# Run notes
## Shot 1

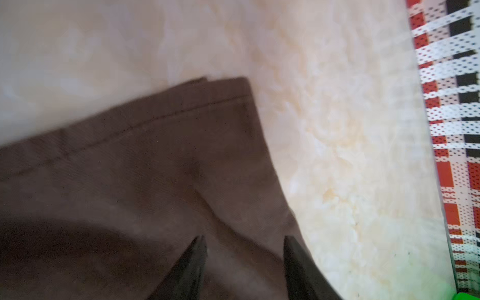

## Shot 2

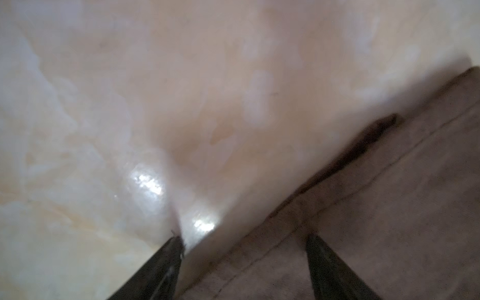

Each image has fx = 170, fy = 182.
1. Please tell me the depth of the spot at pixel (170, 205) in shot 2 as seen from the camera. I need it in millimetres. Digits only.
90
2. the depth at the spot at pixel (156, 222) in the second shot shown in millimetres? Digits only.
91
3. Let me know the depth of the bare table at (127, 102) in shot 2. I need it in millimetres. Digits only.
76
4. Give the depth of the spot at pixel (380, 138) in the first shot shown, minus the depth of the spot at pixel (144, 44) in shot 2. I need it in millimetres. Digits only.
153
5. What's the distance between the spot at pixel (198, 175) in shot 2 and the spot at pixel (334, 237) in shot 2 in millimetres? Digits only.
85
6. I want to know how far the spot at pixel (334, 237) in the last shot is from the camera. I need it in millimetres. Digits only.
100
